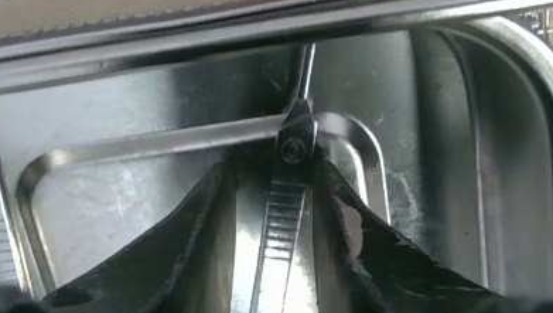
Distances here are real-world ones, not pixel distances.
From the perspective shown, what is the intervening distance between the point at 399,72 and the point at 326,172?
0.035m

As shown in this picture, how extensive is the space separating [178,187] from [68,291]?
0.277ft

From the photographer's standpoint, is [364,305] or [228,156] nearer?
[364,305]

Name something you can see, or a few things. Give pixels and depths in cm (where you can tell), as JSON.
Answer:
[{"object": "small inner tray", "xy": [505, 111]}, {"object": "slim flat steel handle", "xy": [289, 181], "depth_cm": 15.3}, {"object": "steel tray", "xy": [441, 146], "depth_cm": 15.9}]

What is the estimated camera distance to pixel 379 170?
161 millimetres

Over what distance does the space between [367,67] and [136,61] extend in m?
0.078

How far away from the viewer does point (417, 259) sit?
0.089 metres

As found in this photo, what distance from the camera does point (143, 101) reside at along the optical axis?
15.4cm

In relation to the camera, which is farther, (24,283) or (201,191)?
(24,283)

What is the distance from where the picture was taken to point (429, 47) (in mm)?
149

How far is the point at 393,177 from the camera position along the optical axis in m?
0.162

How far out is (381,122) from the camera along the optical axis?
156mm

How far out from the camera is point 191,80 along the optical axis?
15.1 centimetres

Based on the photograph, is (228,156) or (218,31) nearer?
(218,31)

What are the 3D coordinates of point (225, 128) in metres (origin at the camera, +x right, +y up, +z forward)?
(-0.013, 0.007, 0.155)

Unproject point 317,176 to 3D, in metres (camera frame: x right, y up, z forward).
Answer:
(0.009, -0.004, 0.140)

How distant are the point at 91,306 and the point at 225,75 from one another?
0.090m

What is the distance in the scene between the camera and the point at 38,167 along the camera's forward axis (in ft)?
0.529
